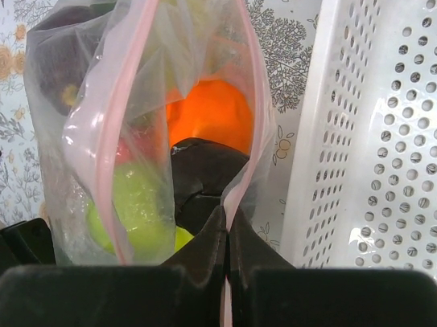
[request] Distance between pixel (23, 226) and pixel (18, 96) please
(in cm)
[reply] 30.0 centimetres
[request] Distance between the dark fruit at (204, 168) and pixel (432, 244) please
(in cm)
[reply] 16.6 centimetres
[request] Distance between pixel (304, 13) and pixel (342, 220) please
(in cm)
[reply] 16.4 centimetres
[request] Distance between pixel (334, 137) and pixel (321, 135) please
(in cm)
[reply] 2.2 centimetres
